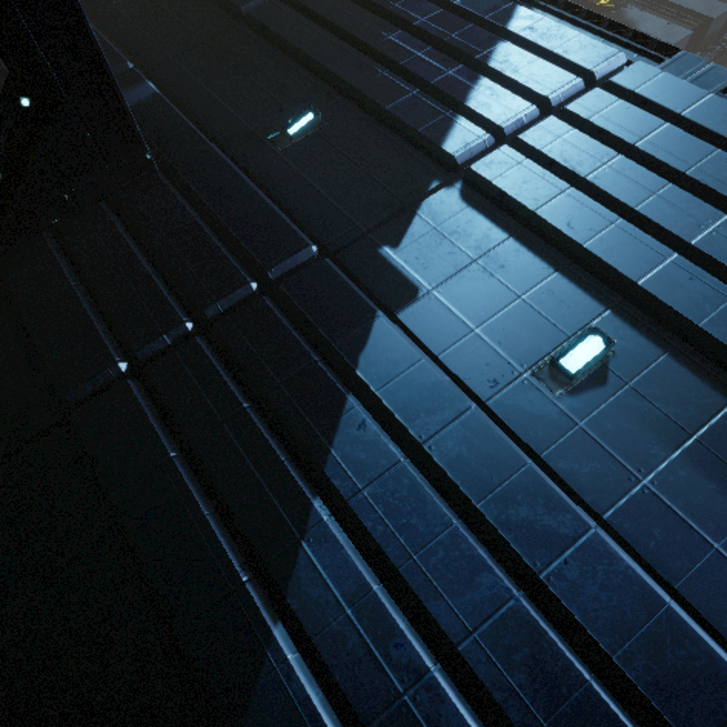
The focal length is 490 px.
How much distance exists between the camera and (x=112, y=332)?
6052 millimetres

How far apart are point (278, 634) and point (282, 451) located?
1.68 m

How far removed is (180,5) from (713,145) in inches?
400

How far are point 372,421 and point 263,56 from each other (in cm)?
762

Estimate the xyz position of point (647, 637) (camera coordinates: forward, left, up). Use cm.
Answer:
(420, -227, -221)

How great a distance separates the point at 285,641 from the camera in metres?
4.20

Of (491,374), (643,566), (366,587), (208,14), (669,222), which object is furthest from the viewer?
(208,14)

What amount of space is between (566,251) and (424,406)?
2855 mm

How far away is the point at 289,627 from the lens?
4.41m

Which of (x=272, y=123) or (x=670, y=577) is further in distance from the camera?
(x=272, y=123)

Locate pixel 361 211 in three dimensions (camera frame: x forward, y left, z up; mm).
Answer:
(6958, 52, 2132)

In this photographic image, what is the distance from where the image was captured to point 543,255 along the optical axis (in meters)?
6.46

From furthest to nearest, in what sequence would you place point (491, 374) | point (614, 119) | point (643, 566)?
1. point (614, 119)
2. point (491, 374)
3. point (643, 566)

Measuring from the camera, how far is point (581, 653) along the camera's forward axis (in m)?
4.32

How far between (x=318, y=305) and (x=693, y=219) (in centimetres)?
466

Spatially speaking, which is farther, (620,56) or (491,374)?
(620,56)

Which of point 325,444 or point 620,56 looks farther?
point 620,56

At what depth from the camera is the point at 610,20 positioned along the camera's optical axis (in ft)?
30.8

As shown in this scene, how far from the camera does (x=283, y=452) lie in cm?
507

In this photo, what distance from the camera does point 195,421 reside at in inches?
204

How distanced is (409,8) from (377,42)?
3.84 feet

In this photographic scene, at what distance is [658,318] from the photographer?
5.89 m

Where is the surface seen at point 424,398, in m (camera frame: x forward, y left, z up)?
(5.28, -0.62, -0.38)
